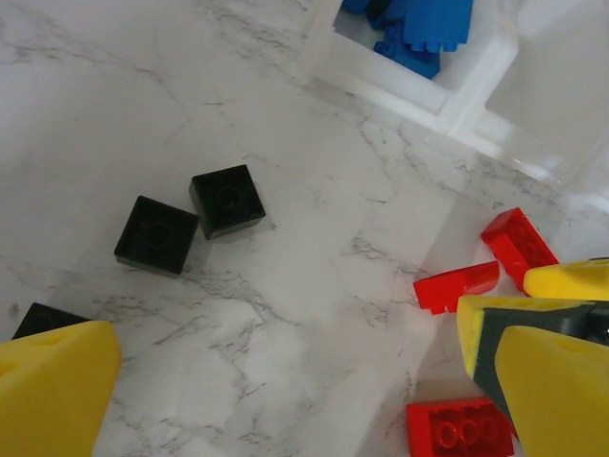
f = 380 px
pixel of the desk: 287,363
depth to the spot at pixel 380,381 (centimeters): 23.2
